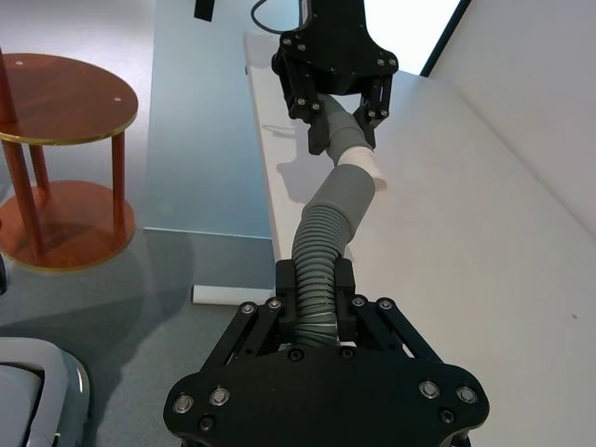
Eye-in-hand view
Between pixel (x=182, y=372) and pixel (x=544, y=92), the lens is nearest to pixel (x=544, y=92).
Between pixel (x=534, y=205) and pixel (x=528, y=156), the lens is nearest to pixel (x=534, y=205).
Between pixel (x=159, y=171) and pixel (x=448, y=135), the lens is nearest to pixel (x=448, y=135).
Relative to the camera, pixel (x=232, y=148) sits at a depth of 108 cm.
